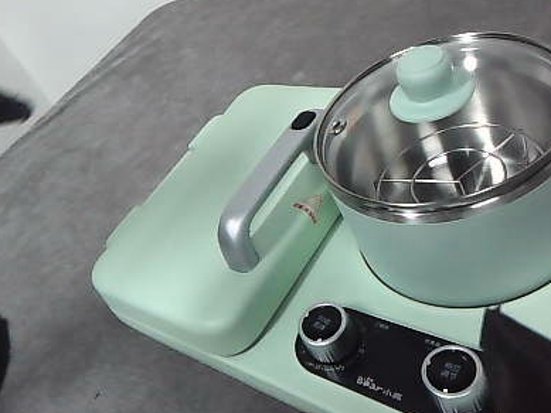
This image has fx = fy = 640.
Query: In the approach direction, what's the distance between the fingertips and the steamer at pixel <473, 211>, in cm? Return JSON.
Result: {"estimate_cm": 20.5}
Query: Side of the steamer at pixel <473, 211> with respect to the end effector: left or right? Return JSON.
Result: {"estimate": "right"}
